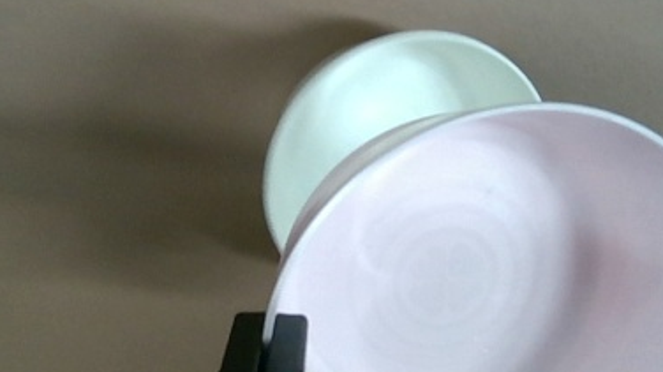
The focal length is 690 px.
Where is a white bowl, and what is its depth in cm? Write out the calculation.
Position in the image: (406, 76)
Endpoints: (263, 180), (489, 47)
Apparent size = √((489 - 263)² + (180 - 47)²) = 262 px
Real size ≈ 10.7 cm
Depth = focal length × real size / apparent size = 690 × 10.7 / 262 = 28.2 cm
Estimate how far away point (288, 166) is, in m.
0.282
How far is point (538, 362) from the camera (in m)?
0.206
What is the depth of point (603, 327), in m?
0.200
